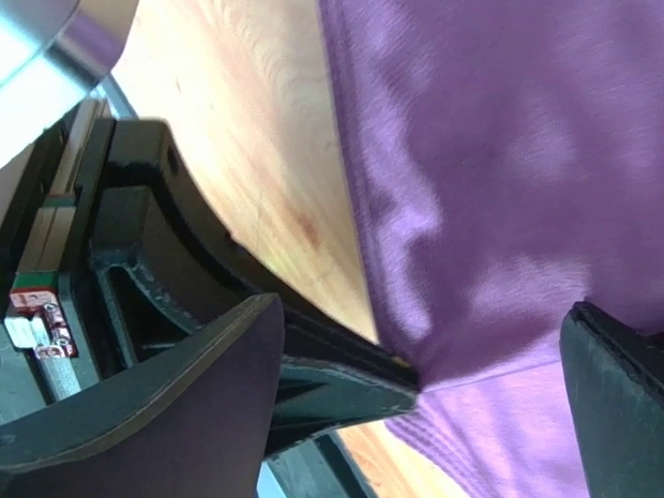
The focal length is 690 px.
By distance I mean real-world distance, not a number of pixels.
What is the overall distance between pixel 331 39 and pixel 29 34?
0.104 metres

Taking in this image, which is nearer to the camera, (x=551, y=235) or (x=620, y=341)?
(x=620, y=341)

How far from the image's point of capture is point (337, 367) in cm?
20.5

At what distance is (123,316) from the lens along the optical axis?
159 millimetres

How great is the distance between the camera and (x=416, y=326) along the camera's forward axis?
0.216m

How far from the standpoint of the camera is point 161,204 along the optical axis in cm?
17.4

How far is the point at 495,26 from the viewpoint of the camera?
0.454ft

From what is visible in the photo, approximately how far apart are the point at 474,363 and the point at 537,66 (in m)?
0.093

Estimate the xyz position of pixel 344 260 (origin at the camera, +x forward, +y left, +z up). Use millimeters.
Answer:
(257, -6, -4)

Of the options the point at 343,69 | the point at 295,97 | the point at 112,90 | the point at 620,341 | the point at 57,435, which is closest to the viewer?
the point at 57,435

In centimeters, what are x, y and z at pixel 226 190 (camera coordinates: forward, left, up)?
(35.5, 5.1, 3.0)

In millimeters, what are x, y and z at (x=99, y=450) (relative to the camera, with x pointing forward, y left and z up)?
(75, 23, -20)

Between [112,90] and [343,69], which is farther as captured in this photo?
[112,90]

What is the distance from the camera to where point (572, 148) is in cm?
13.1

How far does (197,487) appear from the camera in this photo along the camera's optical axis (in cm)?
10.0

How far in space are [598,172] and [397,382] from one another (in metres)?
0.113

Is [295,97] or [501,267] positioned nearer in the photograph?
[501,267]

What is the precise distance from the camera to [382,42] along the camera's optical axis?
17.8 cm

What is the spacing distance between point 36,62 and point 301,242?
7.17 inches

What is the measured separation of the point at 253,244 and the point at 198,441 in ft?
0.841

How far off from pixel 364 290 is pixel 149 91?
236 mm

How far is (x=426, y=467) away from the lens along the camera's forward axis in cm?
26.1

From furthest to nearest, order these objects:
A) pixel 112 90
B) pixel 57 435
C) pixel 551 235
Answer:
pixel 112 90, pixel 551 235, pixel 57 435
